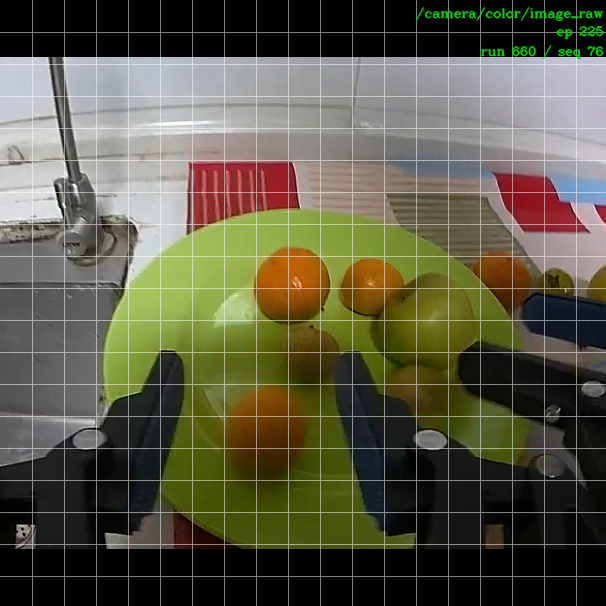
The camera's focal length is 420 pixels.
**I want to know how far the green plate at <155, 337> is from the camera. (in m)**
0.197

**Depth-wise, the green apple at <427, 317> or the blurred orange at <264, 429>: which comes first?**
blurred orange

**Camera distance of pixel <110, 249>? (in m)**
0.282

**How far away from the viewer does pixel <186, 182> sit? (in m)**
0.328

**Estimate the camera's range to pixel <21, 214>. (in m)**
0.288

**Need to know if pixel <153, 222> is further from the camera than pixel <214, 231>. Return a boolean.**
True

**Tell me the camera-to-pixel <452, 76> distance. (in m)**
0.329

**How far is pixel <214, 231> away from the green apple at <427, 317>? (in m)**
0.141

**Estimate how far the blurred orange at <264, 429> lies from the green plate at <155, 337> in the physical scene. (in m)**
0.077

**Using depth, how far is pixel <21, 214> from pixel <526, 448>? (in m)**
0.398

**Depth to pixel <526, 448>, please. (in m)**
0.190

